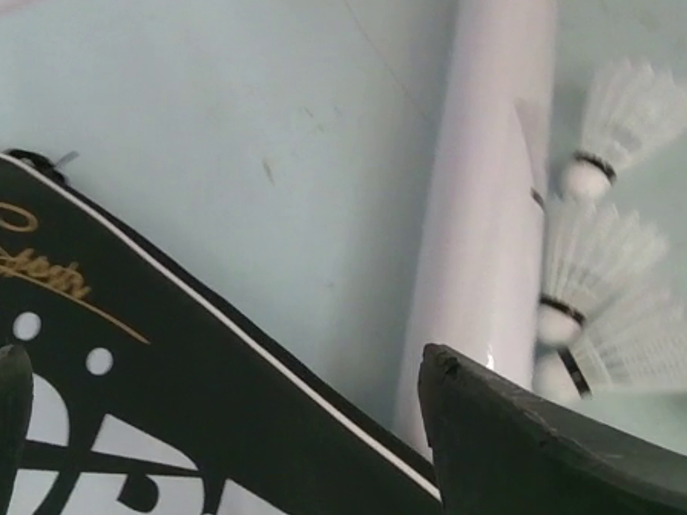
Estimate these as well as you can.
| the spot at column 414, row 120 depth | 473 mm |
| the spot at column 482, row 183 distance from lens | 375 mm |
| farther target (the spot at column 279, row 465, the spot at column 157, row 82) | The spot at column 157, row 82 |
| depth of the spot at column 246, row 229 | 440 mm |
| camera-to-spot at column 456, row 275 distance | 356 mm |
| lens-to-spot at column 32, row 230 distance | 418 mm |
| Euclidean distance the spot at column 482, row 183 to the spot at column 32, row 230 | 286 mm |
